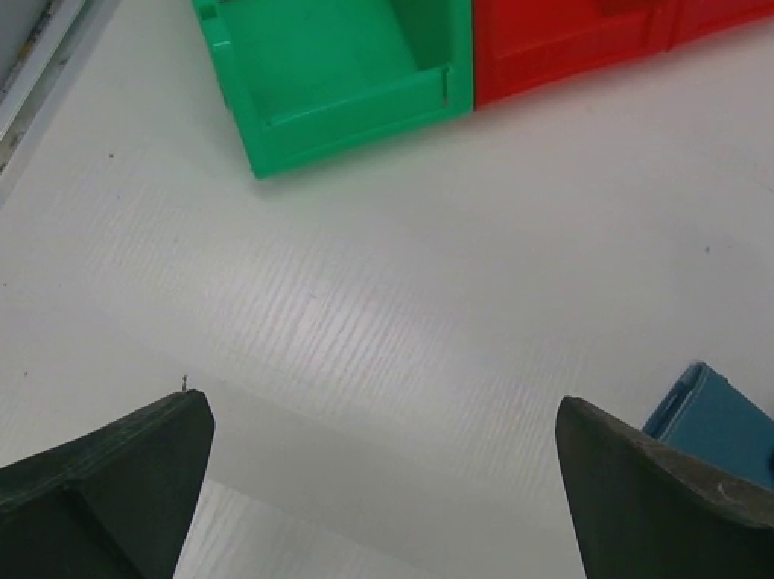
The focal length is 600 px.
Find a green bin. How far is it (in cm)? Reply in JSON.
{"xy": [348, 60], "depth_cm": 33.5}
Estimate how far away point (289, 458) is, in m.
0.313
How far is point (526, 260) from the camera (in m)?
0.342
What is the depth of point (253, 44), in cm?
33.0
